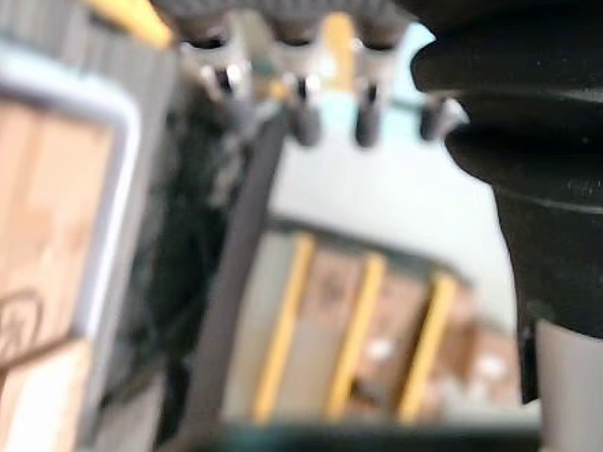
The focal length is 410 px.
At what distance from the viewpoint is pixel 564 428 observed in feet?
0.24

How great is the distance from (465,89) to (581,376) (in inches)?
2.05

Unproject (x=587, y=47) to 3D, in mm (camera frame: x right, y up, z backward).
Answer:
(31, 20, -44)

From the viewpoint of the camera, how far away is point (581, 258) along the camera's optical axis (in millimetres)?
61

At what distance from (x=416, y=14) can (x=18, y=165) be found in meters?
0.41

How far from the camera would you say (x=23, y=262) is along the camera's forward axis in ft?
1.33

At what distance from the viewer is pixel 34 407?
0.44 metres

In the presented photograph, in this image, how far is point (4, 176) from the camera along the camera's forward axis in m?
0.37

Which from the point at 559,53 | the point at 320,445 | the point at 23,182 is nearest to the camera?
the point at 559,53

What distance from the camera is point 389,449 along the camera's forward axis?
0.506 feet

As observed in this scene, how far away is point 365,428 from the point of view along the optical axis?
16.2cm

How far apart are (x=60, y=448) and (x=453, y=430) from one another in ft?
1.66

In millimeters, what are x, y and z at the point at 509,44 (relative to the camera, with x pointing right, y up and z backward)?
(26, 23, -50)

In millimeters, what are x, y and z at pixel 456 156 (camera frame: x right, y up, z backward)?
(28, 13, -74)

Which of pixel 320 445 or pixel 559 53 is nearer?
pixel 559 53

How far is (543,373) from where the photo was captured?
0.249ft

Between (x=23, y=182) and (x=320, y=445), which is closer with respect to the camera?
(x=320, y=445)

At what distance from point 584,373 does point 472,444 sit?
4.33 inches

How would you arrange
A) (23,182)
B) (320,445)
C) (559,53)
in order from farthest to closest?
1. (23,182)
2. (320,445)
3. (559,53)

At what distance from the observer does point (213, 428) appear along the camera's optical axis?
0.16 meters

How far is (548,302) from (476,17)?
4.8 centimetres

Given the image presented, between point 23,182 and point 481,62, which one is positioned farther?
point 23,182

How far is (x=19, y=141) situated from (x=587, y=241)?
43.7 cm
